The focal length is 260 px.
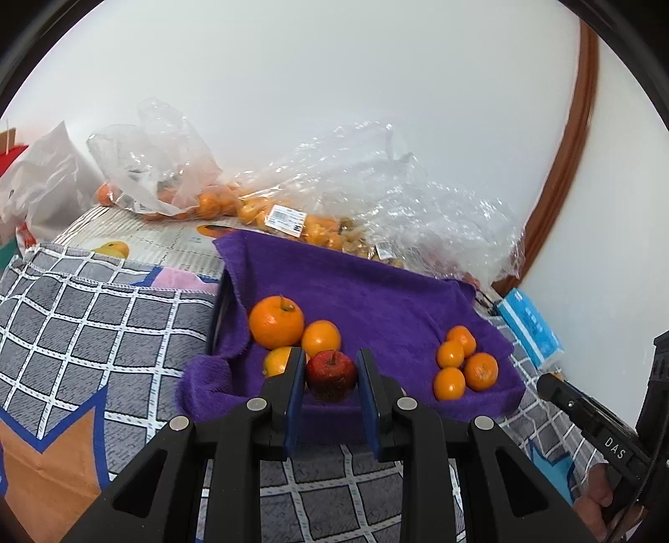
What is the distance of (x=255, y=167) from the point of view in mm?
398

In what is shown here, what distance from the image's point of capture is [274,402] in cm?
7.8

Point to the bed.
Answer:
[96, 317]

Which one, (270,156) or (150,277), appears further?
(270,156)

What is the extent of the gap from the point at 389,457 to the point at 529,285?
2.523 ft

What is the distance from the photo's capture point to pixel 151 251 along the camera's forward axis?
23.8 centimetres

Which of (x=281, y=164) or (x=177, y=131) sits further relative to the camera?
(x=281, y=164)

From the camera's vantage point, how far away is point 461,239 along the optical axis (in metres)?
0.38

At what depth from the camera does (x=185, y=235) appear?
28.5 centimetres

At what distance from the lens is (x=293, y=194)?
367 mm

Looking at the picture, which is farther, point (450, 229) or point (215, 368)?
point (450, 229)

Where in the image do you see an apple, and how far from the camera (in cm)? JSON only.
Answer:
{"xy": [331, 375], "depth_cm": 10.2}

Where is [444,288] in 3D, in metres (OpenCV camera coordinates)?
(0.174, -0.003, 0.366)

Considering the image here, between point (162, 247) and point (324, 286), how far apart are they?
20.2 cm

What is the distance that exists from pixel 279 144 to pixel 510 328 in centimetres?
53.9

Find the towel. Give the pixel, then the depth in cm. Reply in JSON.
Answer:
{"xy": [376, 300], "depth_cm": 32.0}

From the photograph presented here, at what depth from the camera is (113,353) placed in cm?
13.4

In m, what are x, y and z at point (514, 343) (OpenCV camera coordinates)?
(0.320, 0.093, 0.357)

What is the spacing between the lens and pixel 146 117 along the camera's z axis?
174 millimetres

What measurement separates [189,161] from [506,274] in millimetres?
696
